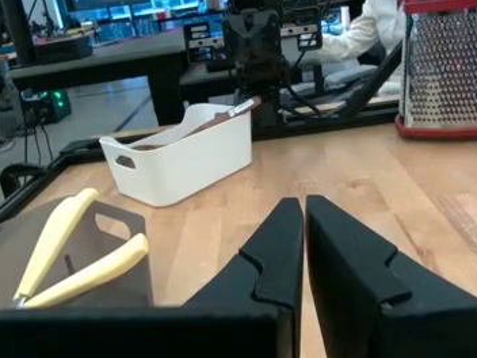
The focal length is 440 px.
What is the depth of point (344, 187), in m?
0.548
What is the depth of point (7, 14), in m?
1.102
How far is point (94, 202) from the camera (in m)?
0.412
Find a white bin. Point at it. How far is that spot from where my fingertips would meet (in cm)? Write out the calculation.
Where the fingertips would meet: pixel (297, 211), depth ≈ 11.0 cm
White bin: pixel (179, 168), depth ≈ 56.4 cm
Ahead = object depth - fingertip depth = 56.4 - 11.0 = 45.4 cm
Right of the fingertips ≈ -11.0 cm
Down from the fingertips ≈ 2.5 cm
Straight-line distance = √(ahead² + right² + down²) = √(45.4² + (-11.0)² + 2.5²) = 46.8 cm
